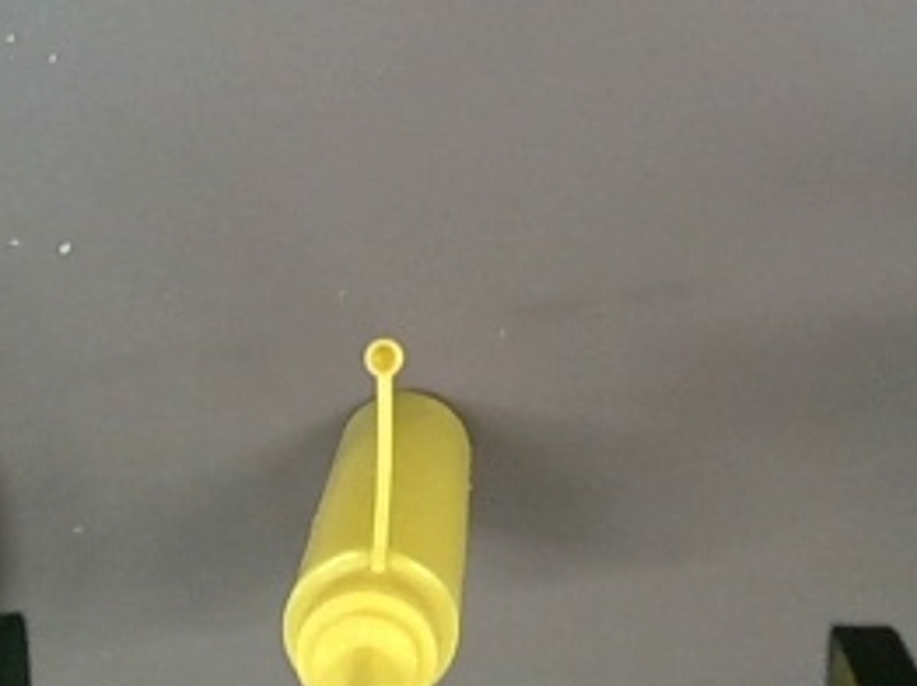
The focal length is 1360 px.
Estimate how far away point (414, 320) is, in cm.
49.4
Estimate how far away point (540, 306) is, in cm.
49.4
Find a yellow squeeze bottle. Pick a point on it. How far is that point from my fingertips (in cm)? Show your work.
Where the fingertips would meet: at (441, 649), depth ≈ 16.4 cm
Yellow squeeze bottle: at (369, 624), depth ≈ 35.0 cm
Ahead = object depth - fingertip depth = 35.0 - 16.4 = 18.6 cm
Right of the fingertips ≈ -3.1 cm
Down from the fingertips ≈ 6.2 cm
Total distance = √(ahead² + right² + down²) = √(18.6² + (-3.1)² + 6.2²) = 19.8 cm
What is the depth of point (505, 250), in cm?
49.1
